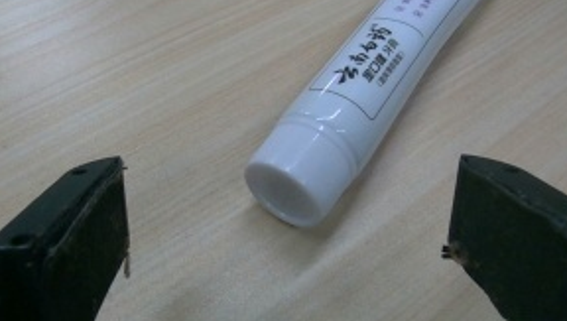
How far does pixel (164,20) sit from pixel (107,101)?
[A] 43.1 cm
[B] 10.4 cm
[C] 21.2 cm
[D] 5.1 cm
[D]
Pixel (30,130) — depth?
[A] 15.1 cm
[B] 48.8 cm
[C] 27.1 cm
[A]
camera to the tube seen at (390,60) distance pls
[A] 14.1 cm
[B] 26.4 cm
[A]
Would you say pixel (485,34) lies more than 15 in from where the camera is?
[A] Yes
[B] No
[B]
